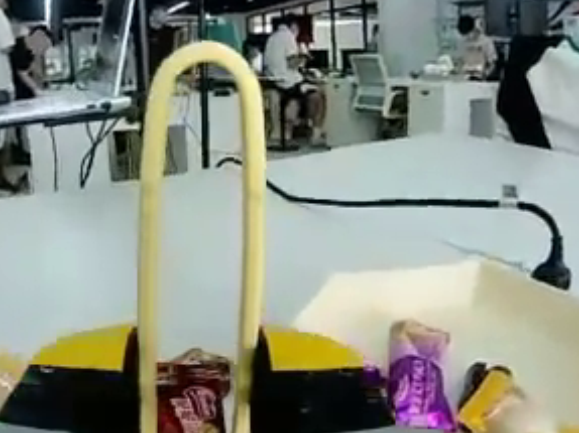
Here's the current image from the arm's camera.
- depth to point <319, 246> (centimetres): 41
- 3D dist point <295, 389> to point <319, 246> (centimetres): 33
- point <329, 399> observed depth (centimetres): 8
